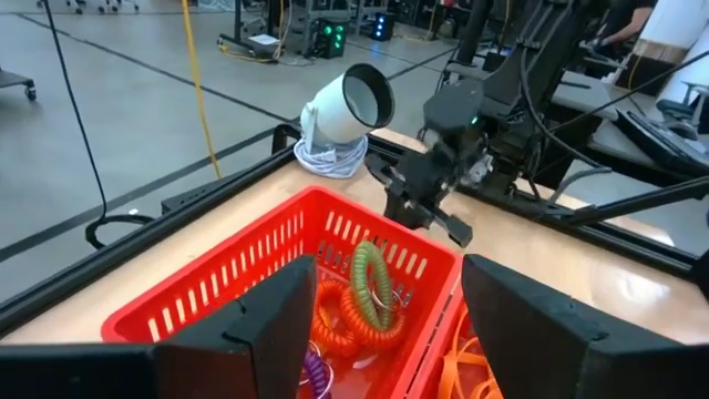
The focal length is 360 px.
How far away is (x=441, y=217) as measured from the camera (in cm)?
46.4

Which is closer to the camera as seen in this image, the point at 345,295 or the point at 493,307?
the point at 493,307

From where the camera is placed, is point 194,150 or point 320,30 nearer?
point 194,150

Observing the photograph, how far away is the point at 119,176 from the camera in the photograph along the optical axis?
193.4cm

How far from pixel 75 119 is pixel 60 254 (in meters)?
1.338

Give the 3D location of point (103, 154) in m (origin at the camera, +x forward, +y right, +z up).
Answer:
(2.069, -1.479, 0.282)

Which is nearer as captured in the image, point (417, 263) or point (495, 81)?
point (417, 263)

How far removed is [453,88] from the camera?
43.2 centimetres

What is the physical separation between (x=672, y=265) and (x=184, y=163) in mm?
2249

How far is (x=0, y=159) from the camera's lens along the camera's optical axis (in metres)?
1.853

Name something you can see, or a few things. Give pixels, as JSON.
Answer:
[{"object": "green ring", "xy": [371, 277]}]

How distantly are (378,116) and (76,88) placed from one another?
10.202ft

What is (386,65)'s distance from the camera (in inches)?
189.55

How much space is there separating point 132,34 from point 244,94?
78.69 inches

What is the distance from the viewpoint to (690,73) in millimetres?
3973

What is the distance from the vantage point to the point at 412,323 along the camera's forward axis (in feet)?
0.725

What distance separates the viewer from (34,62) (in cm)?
293.9

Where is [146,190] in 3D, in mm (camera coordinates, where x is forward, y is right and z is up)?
(1890, -1117, 68)
